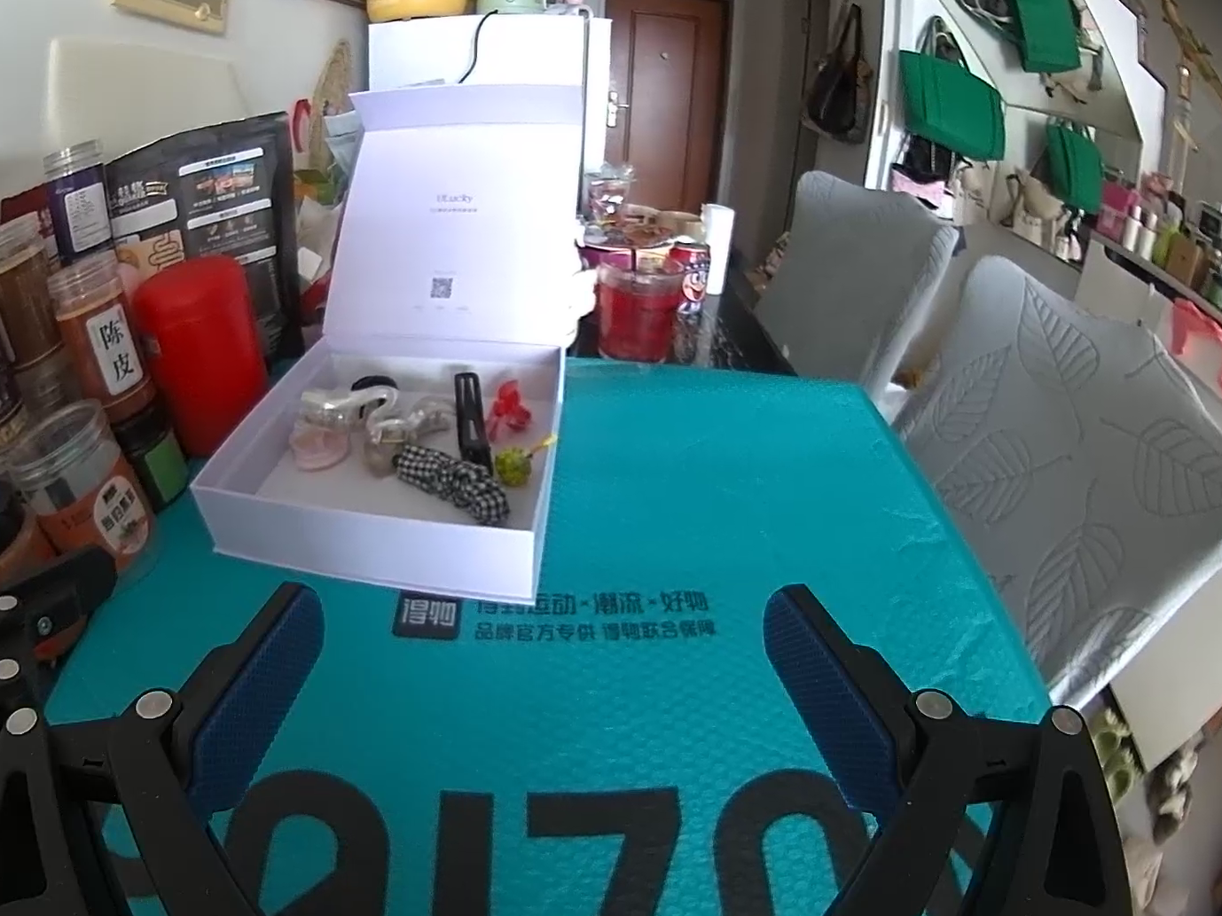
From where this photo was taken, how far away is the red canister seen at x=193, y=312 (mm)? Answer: 338 mm
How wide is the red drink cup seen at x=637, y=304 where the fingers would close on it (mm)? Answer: 78 mm
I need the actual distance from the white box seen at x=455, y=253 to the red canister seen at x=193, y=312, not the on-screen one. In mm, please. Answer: 228 mm
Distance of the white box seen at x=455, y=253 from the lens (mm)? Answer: 459 mm
